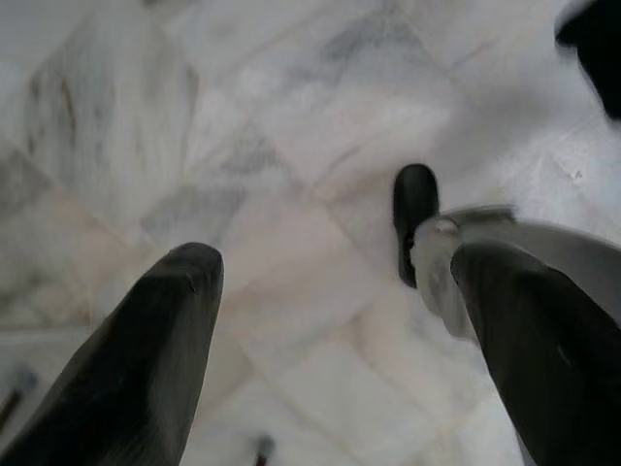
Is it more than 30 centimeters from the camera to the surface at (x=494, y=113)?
Yes

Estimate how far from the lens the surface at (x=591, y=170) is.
60.6 centimeters

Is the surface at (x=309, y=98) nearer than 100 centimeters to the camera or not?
Yes

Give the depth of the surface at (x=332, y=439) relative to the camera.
69.3 centimeters

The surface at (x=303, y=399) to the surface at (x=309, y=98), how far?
50.7 centimeters

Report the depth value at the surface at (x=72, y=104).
68.2 centimeters

